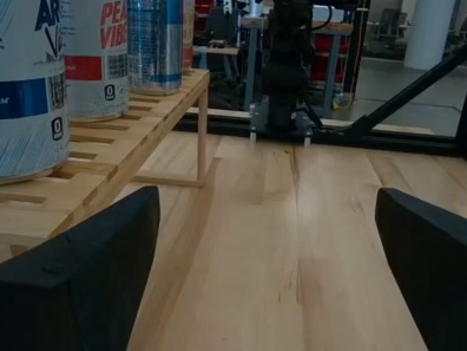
With respect to the gripper tips, the lateral displacement of the white can at 94,8 is 4.3 inches to the left.
Ignoring sideways offset, the white can at 94,8 is ahead of the fingertips along the gripper's pointing direction by 6.6 inches.
